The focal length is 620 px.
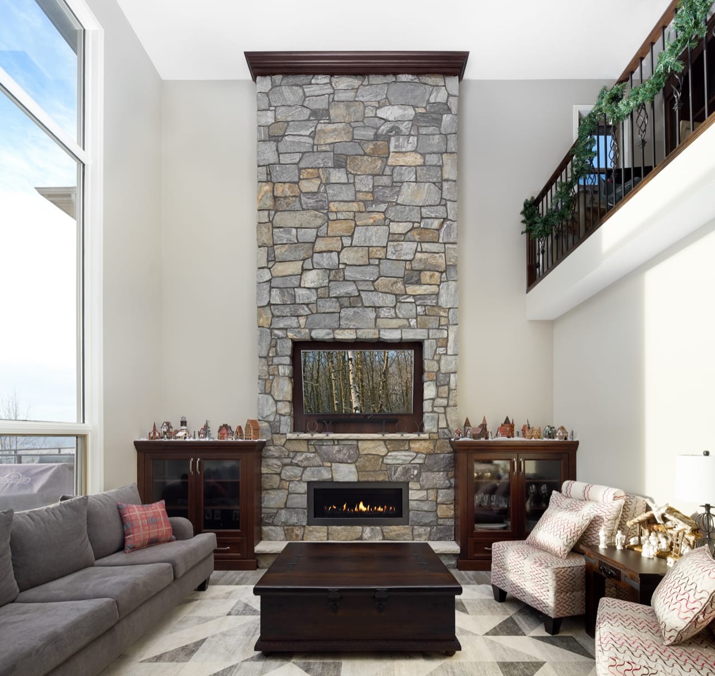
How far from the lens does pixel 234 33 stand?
6148 millimetres

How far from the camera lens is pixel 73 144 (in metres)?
4.93

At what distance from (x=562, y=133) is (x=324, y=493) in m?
4.73

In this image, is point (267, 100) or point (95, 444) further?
point (267, 100)

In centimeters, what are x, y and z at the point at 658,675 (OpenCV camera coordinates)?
(129, 145, 266)

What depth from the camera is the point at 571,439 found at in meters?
6.33

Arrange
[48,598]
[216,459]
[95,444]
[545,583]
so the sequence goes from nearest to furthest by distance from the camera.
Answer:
[48,598] → [545,583] → [95,444] → [216,459]

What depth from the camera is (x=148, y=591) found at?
383 cm

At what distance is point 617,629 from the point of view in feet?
9.69

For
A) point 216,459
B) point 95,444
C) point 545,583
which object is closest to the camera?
point 545,583

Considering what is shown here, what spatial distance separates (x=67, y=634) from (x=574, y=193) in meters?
5.17

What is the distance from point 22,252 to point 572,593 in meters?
4.38

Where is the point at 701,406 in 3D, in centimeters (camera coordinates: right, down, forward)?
(227, 45, 410)

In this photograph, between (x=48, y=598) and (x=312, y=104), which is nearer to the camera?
(x=48, y=598)

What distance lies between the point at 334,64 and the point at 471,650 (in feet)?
18.4

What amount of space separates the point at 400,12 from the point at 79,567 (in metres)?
5.34

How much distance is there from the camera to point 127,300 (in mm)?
5805

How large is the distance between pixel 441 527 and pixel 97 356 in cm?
371

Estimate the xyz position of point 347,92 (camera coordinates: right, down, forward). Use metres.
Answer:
(-0.10, -2.63, 6.66)

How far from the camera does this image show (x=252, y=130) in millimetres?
6902

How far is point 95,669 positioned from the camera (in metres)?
3.20

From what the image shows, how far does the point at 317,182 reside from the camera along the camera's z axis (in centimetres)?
663

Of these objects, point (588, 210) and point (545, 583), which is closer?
point (545, 583)
